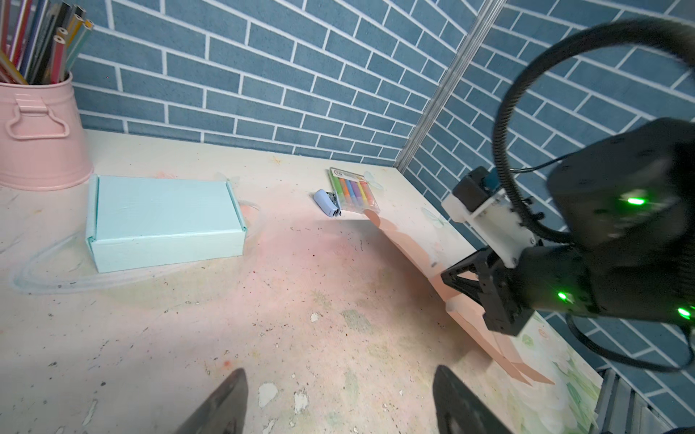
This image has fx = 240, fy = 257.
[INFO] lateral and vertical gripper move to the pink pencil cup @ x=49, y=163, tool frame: 33.7 centimetres left, then 3.3 centimetres up.
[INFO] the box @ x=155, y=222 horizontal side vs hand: Left.
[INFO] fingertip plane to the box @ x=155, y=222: 20.2 centimetres.
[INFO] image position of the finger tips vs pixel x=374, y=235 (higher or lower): Lower.
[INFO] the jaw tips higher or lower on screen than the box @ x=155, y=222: Lower.
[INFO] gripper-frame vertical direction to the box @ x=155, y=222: Down.
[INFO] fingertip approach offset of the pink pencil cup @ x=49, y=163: 23.7 centimetres.
